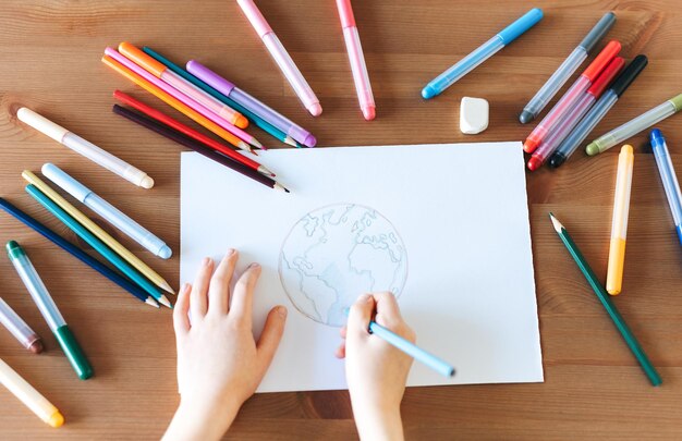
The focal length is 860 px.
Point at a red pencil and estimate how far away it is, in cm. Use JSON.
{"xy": [190, 132], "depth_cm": 75.1}
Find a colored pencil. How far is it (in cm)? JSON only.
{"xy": [196, 146], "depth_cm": 74.5}
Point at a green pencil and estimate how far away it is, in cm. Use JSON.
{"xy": [606, 303], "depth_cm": 73.6}
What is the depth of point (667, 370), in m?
0.734
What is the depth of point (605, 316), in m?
0.742
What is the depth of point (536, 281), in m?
0.747
